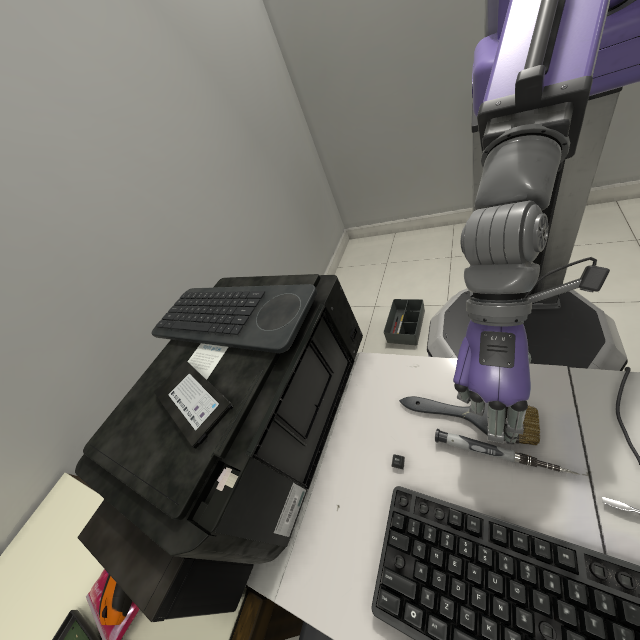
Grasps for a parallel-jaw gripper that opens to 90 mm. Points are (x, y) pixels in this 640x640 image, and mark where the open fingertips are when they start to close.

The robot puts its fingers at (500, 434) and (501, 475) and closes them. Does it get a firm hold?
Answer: Yes

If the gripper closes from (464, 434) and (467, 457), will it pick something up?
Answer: Yes

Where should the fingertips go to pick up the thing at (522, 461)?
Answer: [[499, 440], [499, 468]]

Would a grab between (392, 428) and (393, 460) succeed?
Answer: No

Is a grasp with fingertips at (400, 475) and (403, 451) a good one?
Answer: Yes

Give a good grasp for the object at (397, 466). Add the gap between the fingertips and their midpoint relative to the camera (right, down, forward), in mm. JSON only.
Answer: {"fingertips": [[397, 440], [399, 484]], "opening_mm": 62, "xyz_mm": [118, 213, 418]}

